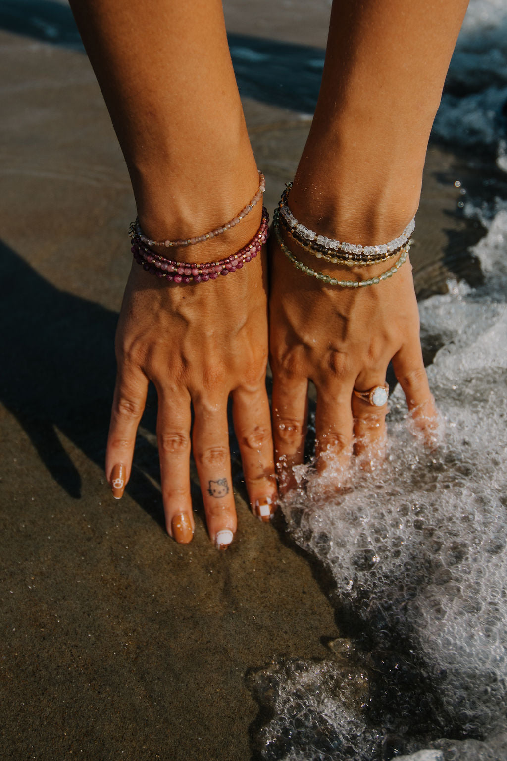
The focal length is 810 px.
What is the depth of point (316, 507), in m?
0.42
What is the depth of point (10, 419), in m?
0.47
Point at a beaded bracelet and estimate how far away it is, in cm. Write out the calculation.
Location: (336, 245)
Edge pixels: (282, 224), (394, 254)
Size in the image = √((394 - 282)² + (254 - 224)²) = 116 px
Physical size ≈ 5.4 cm
Depth = focal length · physical size / size in the image = 810 · 5.4 / 116 = 37.7 cm
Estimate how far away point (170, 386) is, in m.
0.41
